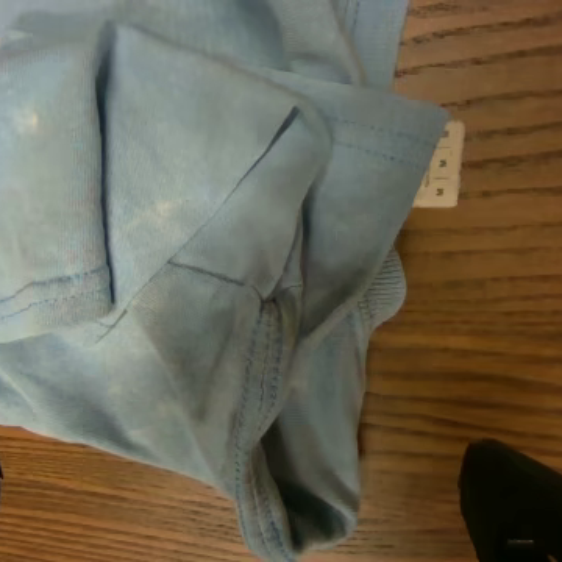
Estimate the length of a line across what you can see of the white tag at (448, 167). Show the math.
True size ≈ 2.4 cm
Endpoints: (433, 206), (464, 131)
Size in the image = √((464 - 433)² + (206 - 131)²) = 81 px
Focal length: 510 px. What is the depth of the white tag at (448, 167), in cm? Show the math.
Distance = focal length · true size / size in the image = 510 · 2.4 / 81 = 15.1 cm
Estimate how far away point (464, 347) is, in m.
0.17
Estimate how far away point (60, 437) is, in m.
0.19
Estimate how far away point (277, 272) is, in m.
0.14
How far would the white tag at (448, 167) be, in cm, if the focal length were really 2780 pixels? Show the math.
Distance = focal length · true size / size in the image = 2780 · 2.4 / 81 = 82.4 cm
